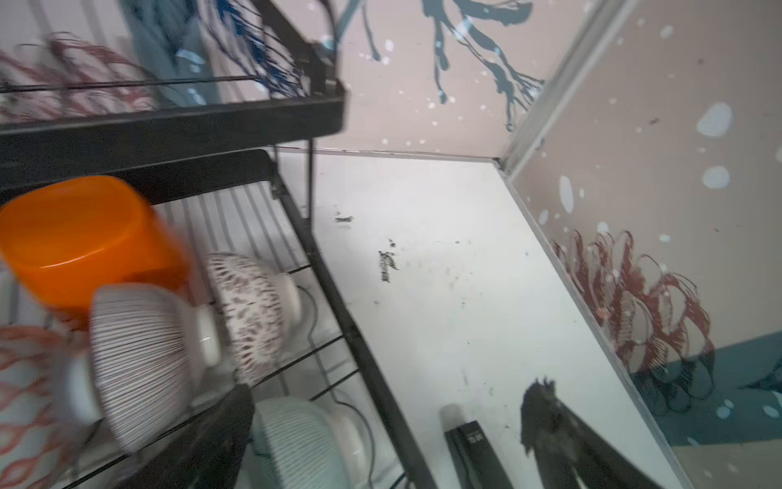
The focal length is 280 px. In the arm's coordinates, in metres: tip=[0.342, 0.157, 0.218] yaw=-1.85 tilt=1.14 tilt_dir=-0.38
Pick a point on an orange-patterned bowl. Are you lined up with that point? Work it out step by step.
Orange-patterned bowl: at (85, 236)
Going straight down, the gripper lands at: (351, 431)
Error right in the picture ≈ -0.212 m
Error up in the picture ≈ 0.115 m
Picture right, in the arm's axes = (cos(yaw), sin(yaw)) = (cos(-1.85), sin(-1.85)) = (-0.276, -0.961)
Picture up, in the arm's axes = (-sin(yaw), cos(yaw)) = (0.961, -0.276)
Move = error right * picture right + error up * picture up = -0.212 * (-0.276, -0.961) + 0.115 * (0.961, -0.276) = (0.169, 0.172) m
Target = tip + move = (0.342, 0.157) + (0.169, 0.172) = (0.511, 0.329) m
Distance to move = sqrt(0.169^2 + 0.172^2) = 0.241 m
Lined up (within 0.02 m)? 0.241 >= 0.02, so no
